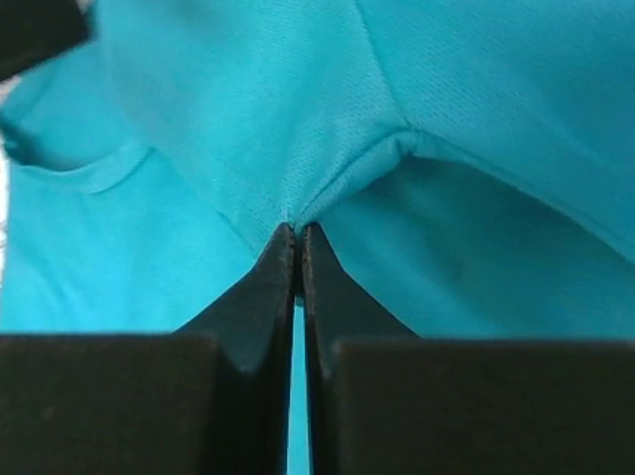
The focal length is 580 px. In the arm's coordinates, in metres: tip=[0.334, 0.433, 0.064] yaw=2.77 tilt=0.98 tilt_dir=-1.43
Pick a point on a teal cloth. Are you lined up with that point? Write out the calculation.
Teal cloth: at (404, 24)
Going straight down, the gripper lands at: (379, 215)
Offset right in the picture: about 0.012 m
Offset up in the picture: about 0.056 m
Picture right, in the arm's axes = (cos(yaw), sin(yaw)) = (cos(2.77), sin(2.77)) = (-0.932, 0.363)
Picture up, in the arm's axes = (-sin(yaw), cos(yaw)) = (-0.363, -0.932)
Move = offset right * picture right + offset up * picture up = 0.012 * (-0.932, 0.363) + 0.056 * (-0.363, -0.932) = (-0.032, -0.048) m
Target = tip + move = (0.334, 0.433) + (-0.032, -0.048) = (0.302, 0.385) m
Length of the move = sqrt((-0.032)^2 + (-0.048)^2) = 0.058 m
Lined up (within 0.02 m)? 0.058 >= 0.02, so no
